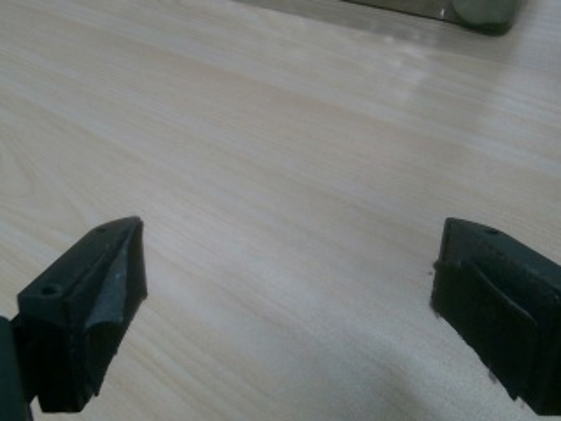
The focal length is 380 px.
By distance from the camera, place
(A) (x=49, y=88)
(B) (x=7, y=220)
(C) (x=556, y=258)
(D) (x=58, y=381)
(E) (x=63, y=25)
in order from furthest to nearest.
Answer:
(E) (x=63, y=25)
(A) (x=49, y=88)
(B) (x=7, y=220)
(C) (x=556, y=258)
(D) (x=58, y=381)

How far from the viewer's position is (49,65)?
0.836 feet

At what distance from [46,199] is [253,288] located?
0.388 feet

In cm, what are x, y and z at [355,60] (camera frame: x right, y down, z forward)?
(4.4, -8.9, 22.9)

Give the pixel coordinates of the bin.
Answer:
[444, 6]

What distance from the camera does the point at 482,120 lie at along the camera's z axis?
193 mm

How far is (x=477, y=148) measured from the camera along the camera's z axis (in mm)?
183

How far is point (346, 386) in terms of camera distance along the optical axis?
0.419 feet

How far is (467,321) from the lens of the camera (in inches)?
3.48

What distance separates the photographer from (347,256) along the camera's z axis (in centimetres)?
15.5

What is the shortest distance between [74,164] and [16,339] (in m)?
0.157

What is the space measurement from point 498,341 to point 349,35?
214mm

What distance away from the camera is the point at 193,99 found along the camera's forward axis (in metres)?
0.220

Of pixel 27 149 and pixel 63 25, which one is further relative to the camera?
pixel 63 25

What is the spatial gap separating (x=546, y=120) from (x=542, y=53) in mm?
55

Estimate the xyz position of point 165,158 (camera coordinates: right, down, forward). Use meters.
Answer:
(-0.060, -0.027, 0.194)

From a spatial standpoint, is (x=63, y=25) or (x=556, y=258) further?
(x=63, y=25)

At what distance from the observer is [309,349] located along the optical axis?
13.5 cm
